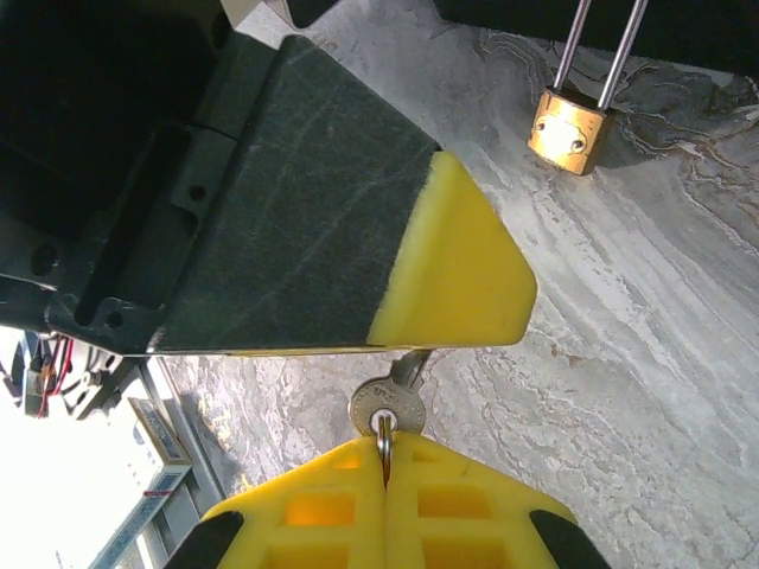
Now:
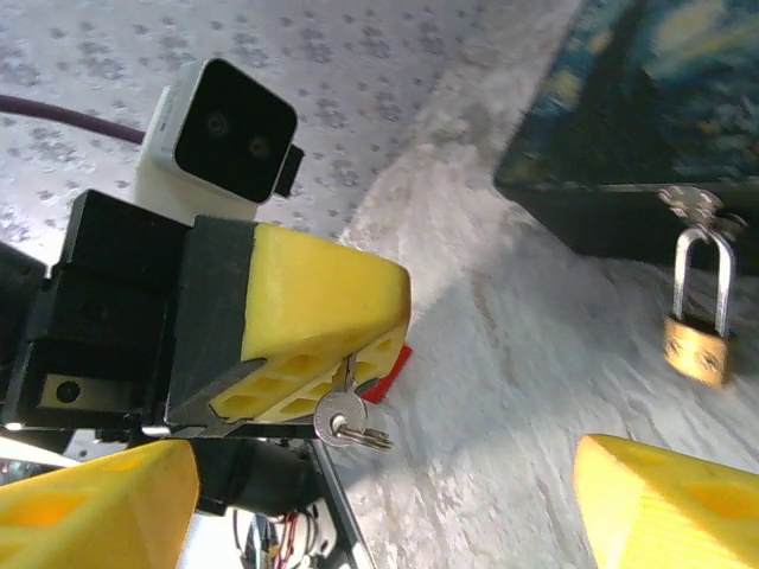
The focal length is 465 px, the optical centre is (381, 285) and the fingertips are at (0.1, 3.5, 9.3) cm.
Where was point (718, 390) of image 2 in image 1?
[575, 181]
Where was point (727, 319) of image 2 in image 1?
[613, 90]
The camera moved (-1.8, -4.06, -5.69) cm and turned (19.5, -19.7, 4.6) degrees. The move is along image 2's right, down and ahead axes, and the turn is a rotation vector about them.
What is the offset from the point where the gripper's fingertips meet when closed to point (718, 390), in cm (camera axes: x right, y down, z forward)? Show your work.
Match in image 1: (575, 181)
Lens distortion: small
Without the rotation = (575, 181) rotated by (-19.5, 19.7, -4.6) degrees = (791, 311)
Parallax in y = 311 - 390 = -79 px
Pixels from centre = 311 - 285 = 26 px
Depth = (focal length * move down - pixels from centre * move ahead) / parallax = (465 * (-4.06) - 26 * (-5.69)) / (-79) = (-1887.9 - (-147.94)) / (-79) = -1739.96 / (-79) = 22.0 cm
Right of the camera ~ 16.2 cm
Down from the camera ~ 5.1 cm
From the fingertips = (right, down, depth) - fingertips = (16.2, 5.1, 22.0) - (0.1, 3.5, 9.3) = (16.1, 1.6, 12.7) cm
Between the fingers? no
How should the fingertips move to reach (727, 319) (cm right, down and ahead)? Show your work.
Match in image 1: (613, 90)
Lens distortion: small
Without the rotation = (613, 90) rotated by (-19.5, 19.7, -4.6) degrees = (811, 206)
Parallax in y = 206 - 319 = -113 px
Pixels from centre = 206 - 285 = -79 px
Depth = (focal length * move down - pixels from centre * move ahead) / parallax = (465 * (-4.06) - (-79) * (-5.69)) / (-113) = (-1887.9 - 449.51) / (-113) = -2337.41 / (-113) = 20.7 cm
Right of the camera ~ 15.6 cm
Down from the camera ~ 1.6 cm
From the fingertips = (right, down, depth) - fingertips = (15.6, 1.6, 20.7) - (0.1, 3.5, 9.3) = (15.5, -1.9, 11.4) cm
Between the fingers? no
